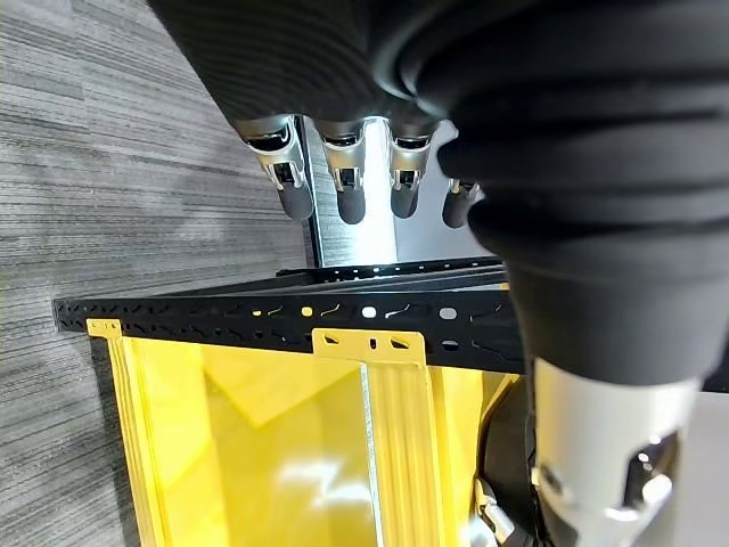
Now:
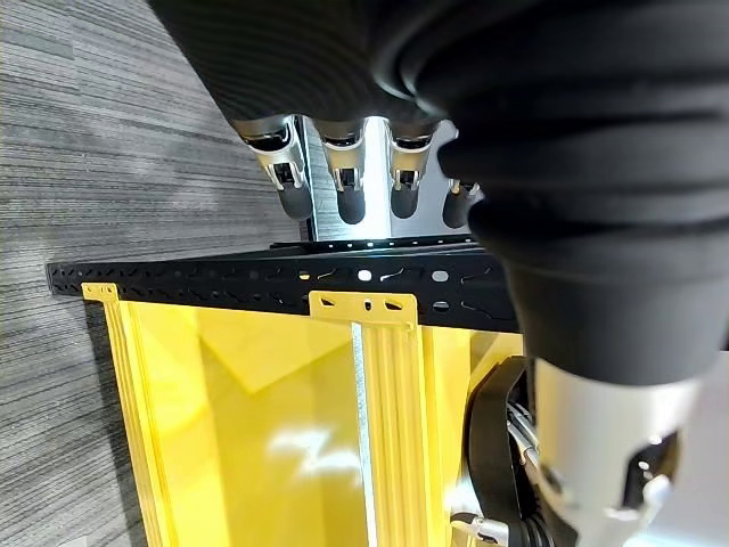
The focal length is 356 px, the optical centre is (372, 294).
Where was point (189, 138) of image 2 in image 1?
[196, 171]
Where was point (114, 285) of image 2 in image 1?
[118, 321]
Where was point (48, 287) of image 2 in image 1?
[54, 323]
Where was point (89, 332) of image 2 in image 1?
[94, 367]
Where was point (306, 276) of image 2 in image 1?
[309, 312]
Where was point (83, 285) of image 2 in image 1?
[88, 321]
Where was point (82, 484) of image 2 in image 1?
[84, 525]
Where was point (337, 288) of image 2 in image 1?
[341, 326]
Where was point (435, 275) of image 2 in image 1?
[443, 312]
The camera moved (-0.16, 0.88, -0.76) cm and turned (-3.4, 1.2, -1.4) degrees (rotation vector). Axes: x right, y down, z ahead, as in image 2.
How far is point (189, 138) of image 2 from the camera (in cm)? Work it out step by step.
Same point in image 1: (196, 171)
Lens distortion: small
With the camera's turn undone = (196, 171) rotated by (3.4, -1.2, 1.4) degrees = (186, 141)
Shift in x = 186 - 189 = -3 px, too small to triangulate
Depth by eye ≈ 61.0 cm
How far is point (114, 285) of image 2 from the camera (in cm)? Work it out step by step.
Same point in image 1: (118, 321)
Lens distortion: small
With the camera's turn undone = (118, 321) rotated by (3.4, -1.2, 1.4) degrees = (107, 294)
Shift in y = 294 - 285 = 9 px, too small to triangulate
Depth by eye ≈ 35.8 cm
